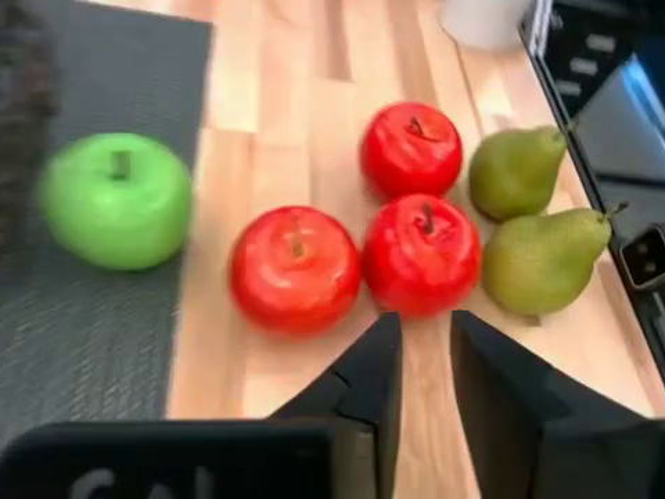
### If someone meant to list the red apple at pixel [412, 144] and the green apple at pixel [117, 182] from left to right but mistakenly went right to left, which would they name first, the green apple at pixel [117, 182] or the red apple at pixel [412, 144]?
The red apple

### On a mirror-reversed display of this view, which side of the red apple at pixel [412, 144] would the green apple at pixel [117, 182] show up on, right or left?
Right

